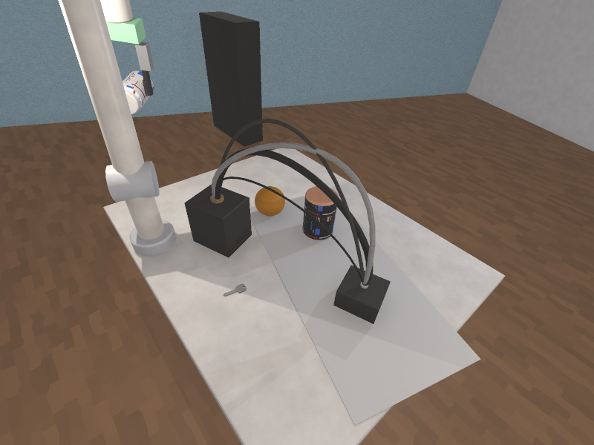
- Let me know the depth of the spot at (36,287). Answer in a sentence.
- It's 1330 millimetres away.
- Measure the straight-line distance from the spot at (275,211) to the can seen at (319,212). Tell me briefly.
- Somewhere around 134 millimetres.
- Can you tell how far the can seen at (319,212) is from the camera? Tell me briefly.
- About 673 millimetres from the camera.
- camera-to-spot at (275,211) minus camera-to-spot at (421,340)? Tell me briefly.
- 211 millimetres.
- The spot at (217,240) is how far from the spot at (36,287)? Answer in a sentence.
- The distance is about 1193 millimetres.
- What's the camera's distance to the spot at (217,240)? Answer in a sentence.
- I'd estimate 656 millimetres.
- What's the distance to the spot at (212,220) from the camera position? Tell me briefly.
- Somewhere near 623 millimetres.
